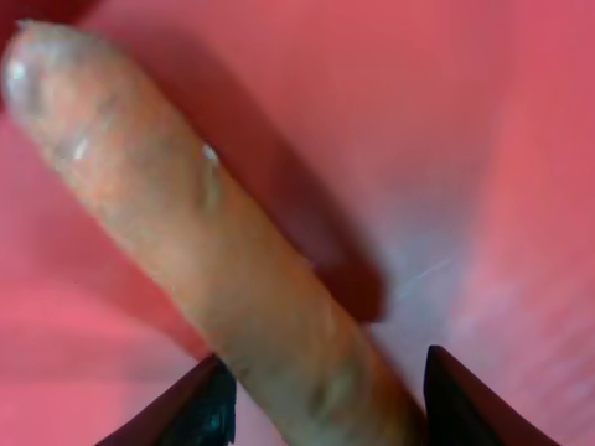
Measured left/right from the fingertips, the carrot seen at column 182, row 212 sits 2 centimetres to the left.
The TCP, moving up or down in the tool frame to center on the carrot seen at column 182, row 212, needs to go 5 centimetres up.
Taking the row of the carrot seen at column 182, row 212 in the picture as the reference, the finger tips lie below it.
